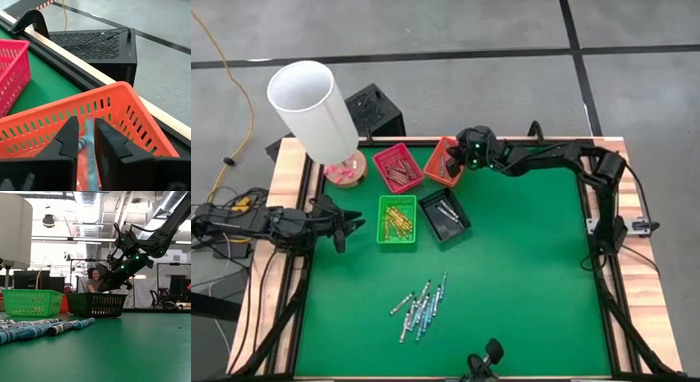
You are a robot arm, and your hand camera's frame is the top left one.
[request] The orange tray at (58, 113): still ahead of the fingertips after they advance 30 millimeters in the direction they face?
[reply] yep
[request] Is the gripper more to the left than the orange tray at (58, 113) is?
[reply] nope
